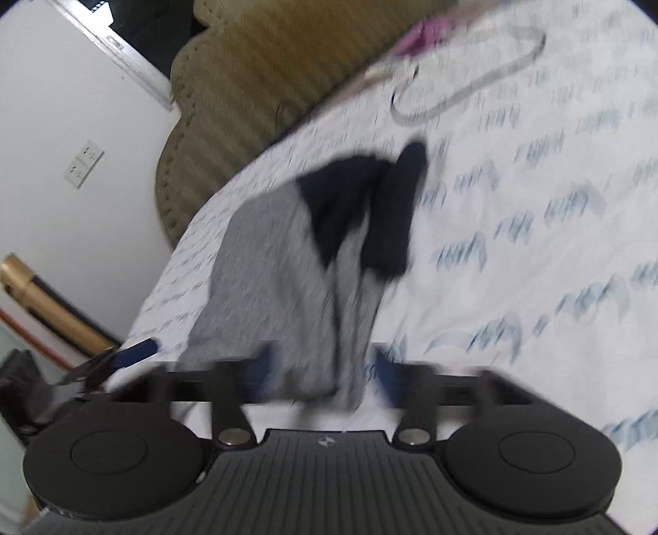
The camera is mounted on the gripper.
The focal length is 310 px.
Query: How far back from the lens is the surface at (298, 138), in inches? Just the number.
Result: 25.9
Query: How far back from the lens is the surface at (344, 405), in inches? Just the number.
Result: 6.1
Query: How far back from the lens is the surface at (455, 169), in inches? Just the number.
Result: 8.9
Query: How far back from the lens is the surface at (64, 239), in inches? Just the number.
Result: 33.8
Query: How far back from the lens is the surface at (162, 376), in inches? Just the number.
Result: 3.1
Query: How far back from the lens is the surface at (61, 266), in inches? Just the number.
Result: 34.3
